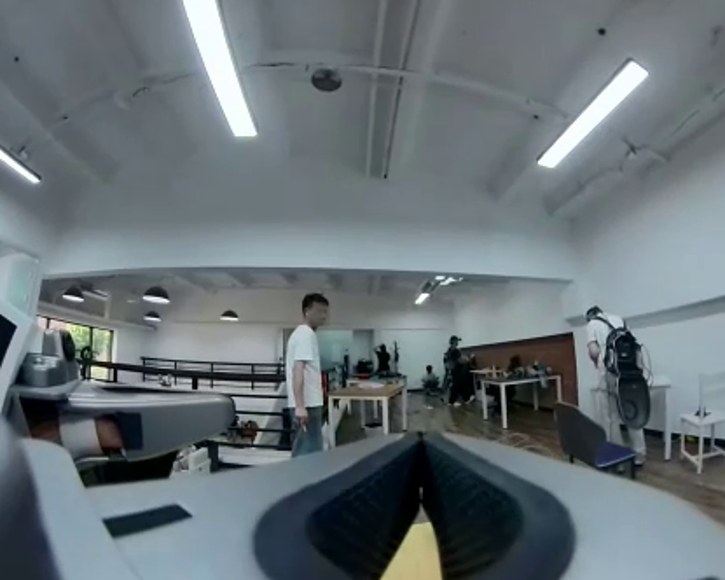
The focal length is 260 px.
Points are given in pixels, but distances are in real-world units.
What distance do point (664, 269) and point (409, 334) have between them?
17.257 feet

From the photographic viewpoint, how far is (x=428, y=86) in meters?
2.179

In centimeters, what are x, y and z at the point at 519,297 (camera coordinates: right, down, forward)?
(333.1, 14.9, 495.5)

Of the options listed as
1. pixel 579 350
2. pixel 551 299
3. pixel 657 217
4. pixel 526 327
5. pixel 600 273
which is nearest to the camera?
pixel 657 217

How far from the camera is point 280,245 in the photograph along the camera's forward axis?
3.255 m

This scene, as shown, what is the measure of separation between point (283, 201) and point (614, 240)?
14.651 feet

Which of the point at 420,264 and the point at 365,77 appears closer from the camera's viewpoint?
the point at 365,77

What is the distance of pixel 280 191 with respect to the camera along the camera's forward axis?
344.7 cm

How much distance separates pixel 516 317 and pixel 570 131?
14.285ft

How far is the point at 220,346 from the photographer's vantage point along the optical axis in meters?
6.675

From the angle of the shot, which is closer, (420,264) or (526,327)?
(420,264)

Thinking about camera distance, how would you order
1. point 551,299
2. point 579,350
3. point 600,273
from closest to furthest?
point 600,273, point 579,350, point 551,299

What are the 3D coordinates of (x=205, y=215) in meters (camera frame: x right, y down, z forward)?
(-2.128, -0.982, 3.394)

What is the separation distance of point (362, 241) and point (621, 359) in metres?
3.006

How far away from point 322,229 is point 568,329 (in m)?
4.186

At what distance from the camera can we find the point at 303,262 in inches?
125.74

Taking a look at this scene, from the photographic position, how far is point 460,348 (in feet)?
20.594

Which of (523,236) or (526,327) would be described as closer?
(523,236)

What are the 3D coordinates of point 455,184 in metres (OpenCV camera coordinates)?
(1.286, -1.559, 3.517)

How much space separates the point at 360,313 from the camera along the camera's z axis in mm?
6516

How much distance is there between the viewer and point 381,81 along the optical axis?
2149mm

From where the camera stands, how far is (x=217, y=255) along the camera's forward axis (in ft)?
10.631

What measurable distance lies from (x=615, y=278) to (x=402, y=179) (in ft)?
10.743
